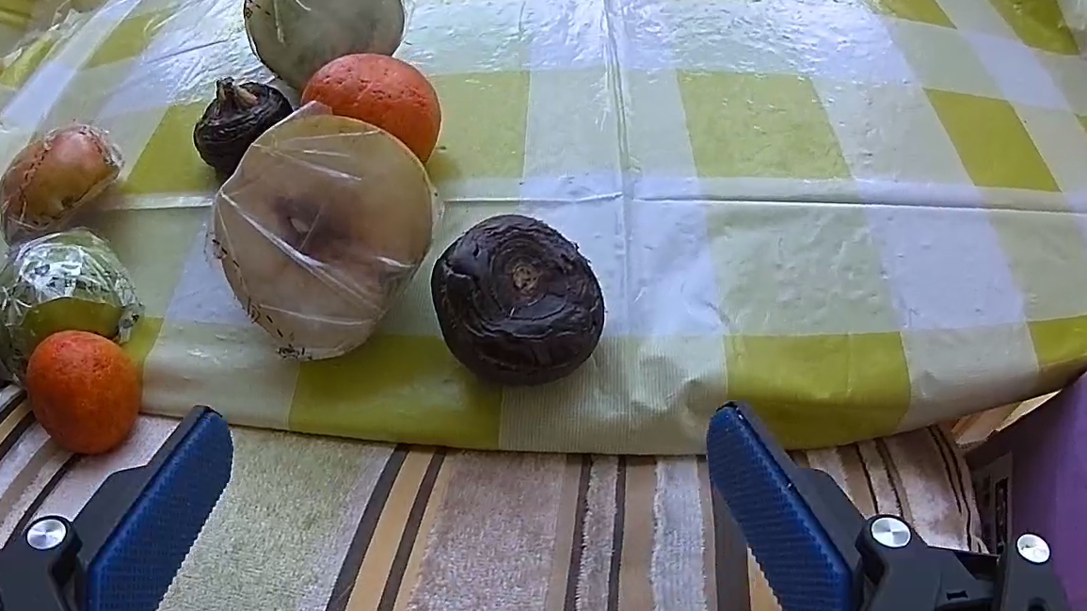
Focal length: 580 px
Input: Which way, left or right in the camera's view, would the wrapped pale cut fruit at pixel (327, 242) move if kicked on the side turned away from the orange at pixel (85, 393)?
a. left
b. right
Output: a.
Input: With the camera looking straight north, which compass direction, west or east, leads from the wrapped pale cut fruit at pixel (327, 242) toward the dark wrinkled fruit at pixel (518, 298)?
a. east
b. west
Output: a.
Input: If paint floods the photo upward from the bottom, does the orange at pixel (85, 393) stay clear of it longer than the wrapped pale cut fruit at pixel (327, 242)?
a. no
b. yes
Output: a.
Input: An arm moving in from the image's right side grabs the first object it reaches horizontally. Which is it, the dark wrinkled fruit at pixel (518, 298) or the orange at pixel (85, 393)?
a. the dark wrinkled fruit
b. the orange
Output: a.
